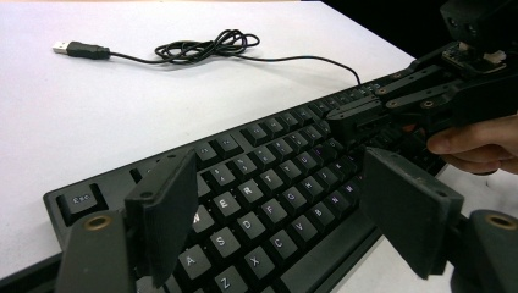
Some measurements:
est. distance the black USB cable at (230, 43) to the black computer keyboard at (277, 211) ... 23.7 centimetres
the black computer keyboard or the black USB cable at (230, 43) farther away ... The black USB cable
